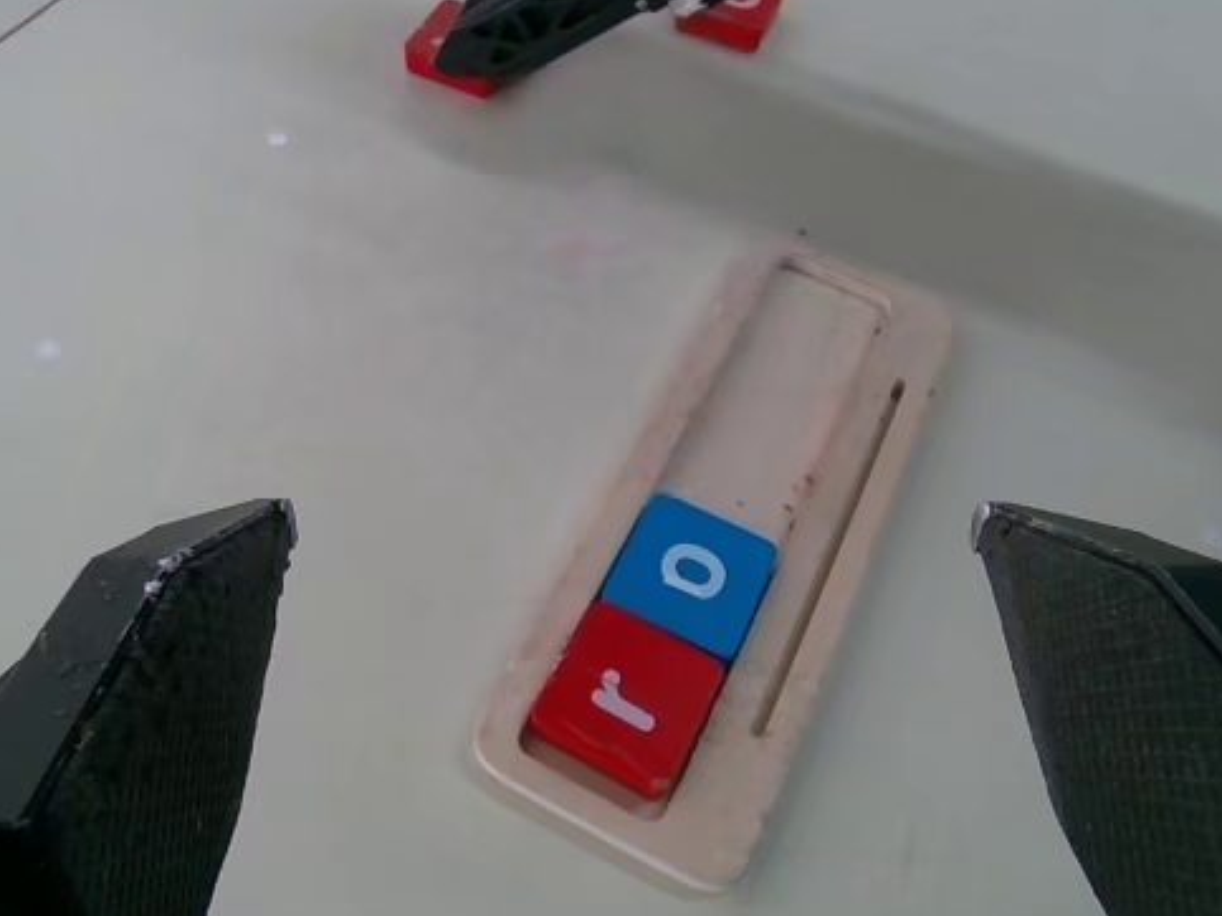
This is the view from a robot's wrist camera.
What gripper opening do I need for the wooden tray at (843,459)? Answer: 6.0 cm
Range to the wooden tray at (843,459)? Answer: 24.5 cm
